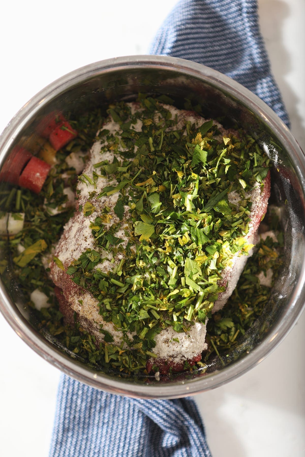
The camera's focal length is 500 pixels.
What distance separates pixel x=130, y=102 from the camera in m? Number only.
0.382

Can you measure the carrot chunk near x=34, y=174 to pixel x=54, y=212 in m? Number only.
0.033

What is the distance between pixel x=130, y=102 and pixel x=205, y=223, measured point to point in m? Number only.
0.115

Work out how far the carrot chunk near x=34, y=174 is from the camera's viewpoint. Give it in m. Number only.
0.385

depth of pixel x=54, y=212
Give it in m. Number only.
0.388

